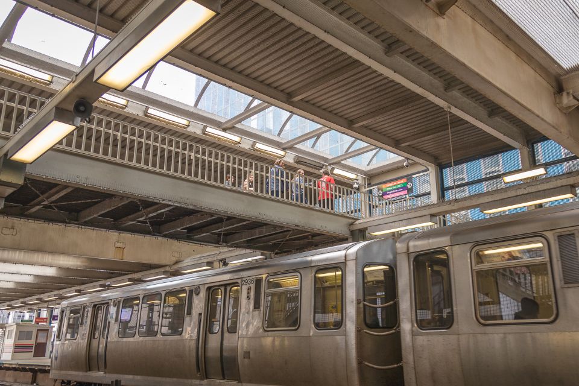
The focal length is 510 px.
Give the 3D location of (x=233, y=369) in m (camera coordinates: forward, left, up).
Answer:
(9.64, 1.05, -3.33)

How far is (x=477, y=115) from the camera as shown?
15.1m

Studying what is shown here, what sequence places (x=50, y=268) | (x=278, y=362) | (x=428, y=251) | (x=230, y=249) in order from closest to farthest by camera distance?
(x=428, y=251), (x=278, y=362), (x=230, y=249), (x=50, y=268)

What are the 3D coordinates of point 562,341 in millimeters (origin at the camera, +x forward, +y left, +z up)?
(5621, -3003, -1629)

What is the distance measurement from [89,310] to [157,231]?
9.70 feet

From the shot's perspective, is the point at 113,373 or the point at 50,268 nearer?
the point at 113,373

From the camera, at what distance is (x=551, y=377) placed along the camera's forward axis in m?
5.62

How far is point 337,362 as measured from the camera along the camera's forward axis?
7766 mm

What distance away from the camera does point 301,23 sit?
35.3ft

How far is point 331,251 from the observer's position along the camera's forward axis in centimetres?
863

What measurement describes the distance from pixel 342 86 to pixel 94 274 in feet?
57.2

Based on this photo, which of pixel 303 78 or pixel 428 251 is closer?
pixel 428 251

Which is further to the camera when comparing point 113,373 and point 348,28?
point 113,373

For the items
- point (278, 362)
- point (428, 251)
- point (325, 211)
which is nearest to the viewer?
point (428, 251)

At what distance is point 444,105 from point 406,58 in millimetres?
3206

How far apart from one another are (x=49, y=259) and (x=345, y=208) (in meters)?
12.9

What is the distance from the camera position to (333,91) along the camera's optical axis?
609 inches

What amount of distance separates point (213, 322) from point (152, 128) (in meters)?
11.8

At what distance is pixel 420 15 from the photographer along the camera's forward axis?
24.7 ft

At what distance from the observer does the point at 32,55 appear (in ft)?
53.1

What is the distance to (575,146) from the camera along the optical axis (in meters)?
12.2

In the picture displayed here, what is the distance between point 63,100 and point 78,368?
425 inches

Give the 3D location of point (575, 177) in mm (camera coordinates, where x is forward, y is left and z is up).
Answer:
(12109, -6770, 379)
